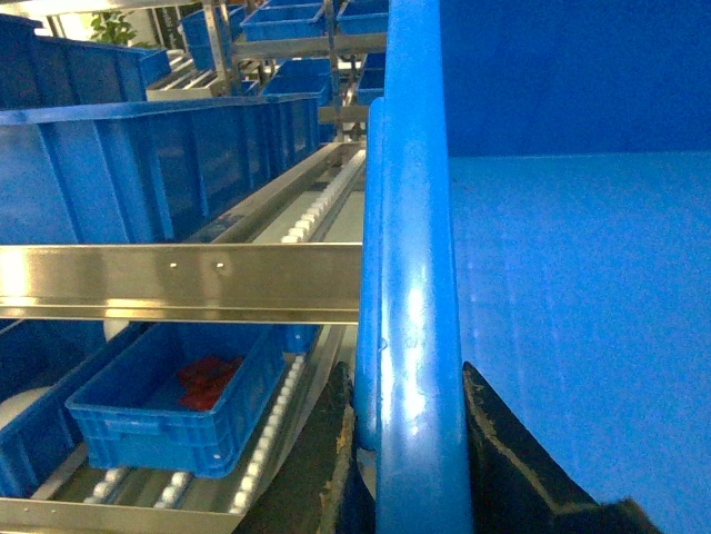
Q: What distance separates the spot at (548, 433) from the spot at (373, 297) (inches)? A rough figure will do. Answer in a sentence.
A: The actual distance between the spot at (548, 433) and the spot at (373, 297) is close to 7 inches.
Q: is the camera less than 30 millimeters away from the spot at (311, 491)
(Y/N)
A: N
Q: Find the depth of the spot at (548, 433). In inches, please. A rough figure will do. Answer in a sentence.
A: From the viewpoint of this photo, the spot at (548, 433) is 9 inches away.
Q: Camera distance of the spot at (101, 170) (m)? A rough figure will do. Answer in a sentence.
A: The spot at (101, 170) has a depth from the camera of 0.50 meters.
